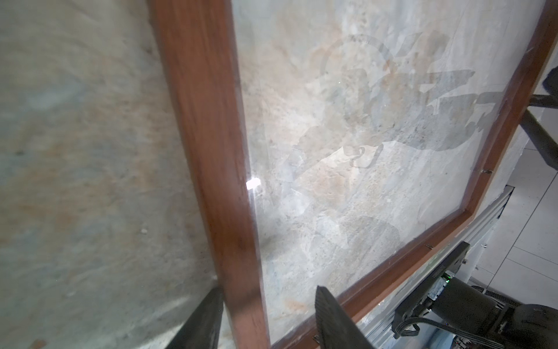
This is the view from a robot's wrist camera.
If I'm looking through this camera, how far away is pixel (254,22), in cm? 6.3 cm
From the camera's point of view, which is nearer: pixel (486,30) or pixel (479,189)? pixel (486,30)
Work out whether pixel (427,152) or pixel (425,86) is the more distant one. pixel (427,152)
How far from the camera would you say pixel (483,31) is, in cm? 14.2 cm
